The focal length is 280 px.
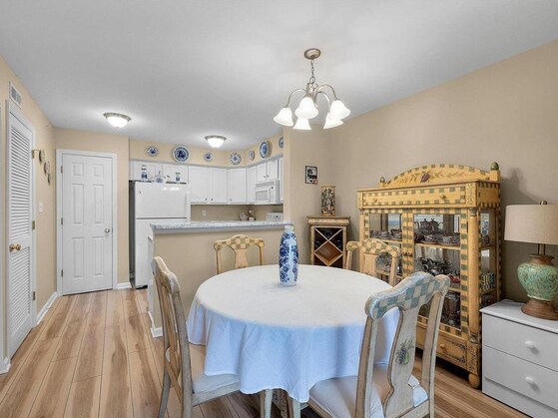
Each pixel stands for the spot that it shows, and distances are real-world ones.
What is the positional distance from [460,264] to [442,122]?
1.32 metres

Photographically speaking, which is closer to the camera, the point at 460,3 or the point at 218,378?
the point at 218,378

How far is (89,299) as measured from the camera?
3733mm

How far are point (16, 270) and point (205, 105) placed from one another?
235 cm

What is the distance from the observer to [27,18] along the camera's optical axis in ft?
5.57

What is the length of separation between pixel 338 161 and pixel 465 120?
5.03 feet

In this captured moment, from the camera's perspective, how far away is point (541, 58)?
80.7 inches

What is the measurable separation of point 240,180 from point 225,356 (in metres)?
4.42

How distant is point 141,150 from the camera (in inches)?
181

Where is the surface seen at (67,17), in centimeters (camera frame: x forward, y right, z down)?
(168, -128, -115)

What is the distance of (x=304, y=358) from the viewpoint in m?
1.11

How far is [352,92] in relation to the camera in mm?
2785

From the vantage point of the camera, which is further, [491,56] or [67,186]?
[67,186]

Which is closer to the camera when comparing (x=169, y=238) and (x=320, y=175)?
(x=169, y=238)

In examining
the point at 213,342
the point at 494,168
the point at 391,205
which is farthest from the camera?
the point at 391,205

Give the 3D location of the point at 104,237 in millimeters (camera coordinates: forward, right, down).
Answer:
(4131, -2586, 430)

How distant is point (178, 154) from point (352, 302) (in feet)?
14.3

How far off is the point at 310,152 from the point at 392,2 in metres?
2.20

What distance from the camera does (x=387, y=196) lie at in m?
2.62

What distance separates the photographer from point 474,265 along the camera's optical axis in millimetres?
2020

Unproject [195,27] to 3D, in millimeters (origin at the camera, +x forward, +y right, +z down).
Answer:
(1791, -532, -1148)

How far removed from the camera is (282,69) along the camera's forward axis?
231cm

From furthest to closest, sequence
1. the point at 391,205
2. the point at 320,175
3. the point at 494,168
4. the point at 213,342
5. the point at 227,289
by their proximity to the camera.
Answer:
the point at 320,175, the point at 391,205, the point at 494,168, the point at 227,289, the point at 213,342
